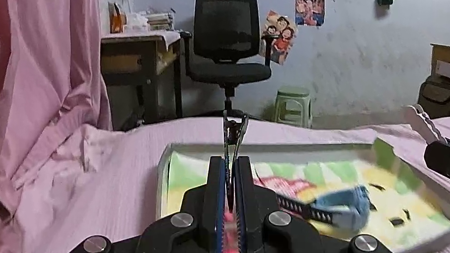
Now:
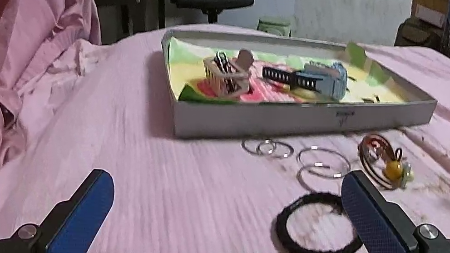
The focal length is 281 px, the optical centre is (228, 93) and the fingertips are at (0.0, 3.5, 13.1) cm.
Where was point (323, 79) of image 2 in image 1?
[341, 212]
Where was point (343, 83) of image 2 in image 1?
[364, 215]
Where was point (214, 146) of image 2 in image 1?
out of view
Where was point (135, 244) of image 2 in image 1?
out of view
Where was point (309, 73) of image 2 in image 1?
[326, 202]
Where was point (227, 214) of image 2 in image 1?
out of view
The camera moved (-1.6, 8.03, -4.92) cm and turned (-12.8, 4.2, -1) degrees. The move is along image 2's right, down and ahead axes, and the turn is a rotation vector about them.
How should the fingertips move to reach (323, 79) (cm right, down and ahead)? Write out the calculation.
Same point in image 1: (341, 212)
Lens distortion: too large to triangulate
Depth by eye: about 31.9 cm
Right of the camera: about 11.3 cm
Down from the camera: about -1.7 cm
From the fingertips = (right, down, depth) - fingertips = (11.3, -1.7, 31.9) - (0.0, 3.5, 13.1) = (11.3, -5.2, 18.8) cm
Would closing now pinch that exact spot? no
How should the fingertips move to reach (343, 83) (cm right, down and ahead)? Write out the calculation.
Same point in image 1: (364, 215)
Lens distortion: too large to triangulate
Depth by eye: about 31.4 cm
Right of the camera: about 13.7 cm
Down from the camera: about -1.2 cm
From the fingertips = (right, down, depth) - fingertips = (13.7, -1.2, 31.4) - (0.0, 3.5, 13.1) = (13.7, -4.7, 18.3) cm
Would closing now pinch that exact spot? no
